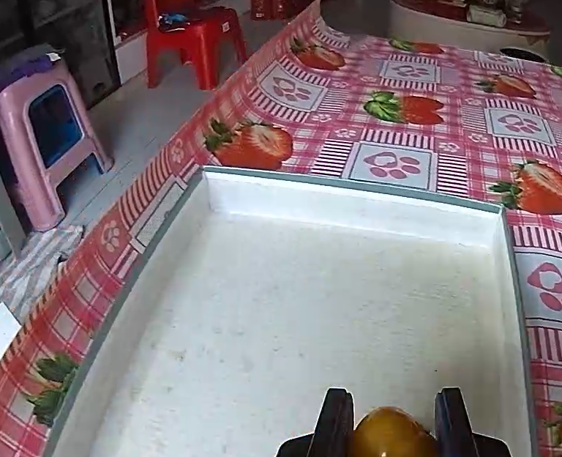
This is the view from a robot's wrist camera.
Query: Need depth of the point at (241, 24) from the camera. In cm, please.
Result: 288.1cm
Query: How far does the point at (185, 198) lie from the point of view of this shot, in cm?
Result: 29.9cm
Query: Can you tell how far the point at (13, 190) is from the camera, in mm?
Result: 1230mm
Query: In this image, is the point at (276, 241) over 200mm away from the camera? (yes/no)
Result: yes
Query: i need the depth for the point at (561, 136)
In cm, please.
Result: 41.8cm
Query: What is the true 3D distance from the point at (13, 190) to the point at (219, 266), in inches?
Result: 49.2in
